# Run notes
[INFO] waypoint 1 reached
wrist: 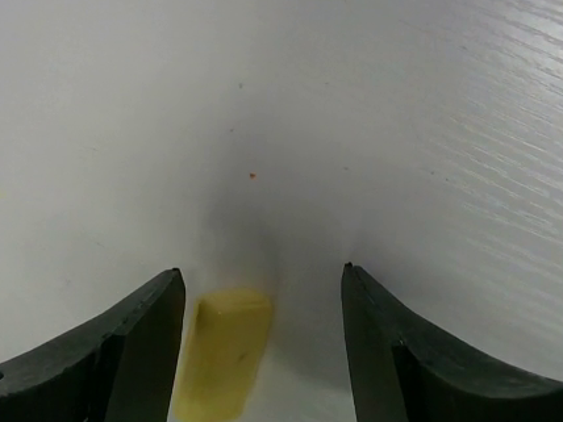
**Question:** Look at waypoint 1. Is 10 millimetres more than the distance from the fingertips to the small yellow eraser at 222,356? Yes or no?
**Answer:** no

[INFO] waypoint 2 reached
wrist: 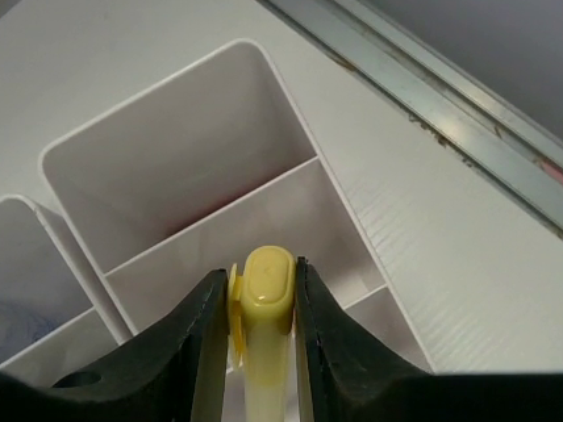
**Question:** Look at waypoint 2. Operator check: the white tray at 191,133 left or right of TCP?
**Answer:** left

